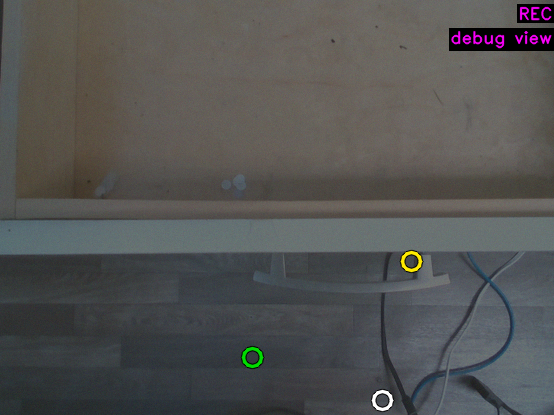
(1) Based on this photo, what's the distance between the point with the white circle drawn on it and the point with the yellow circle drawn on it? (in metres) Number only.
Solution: 0.291
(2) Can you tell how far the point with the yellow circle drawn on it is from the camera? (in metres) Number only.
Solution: 1.117
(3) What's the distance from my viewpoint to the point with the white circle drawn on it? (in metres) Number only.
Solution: 1.088
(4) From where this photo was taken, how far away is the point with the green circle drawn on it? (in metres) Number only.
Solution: 1.097
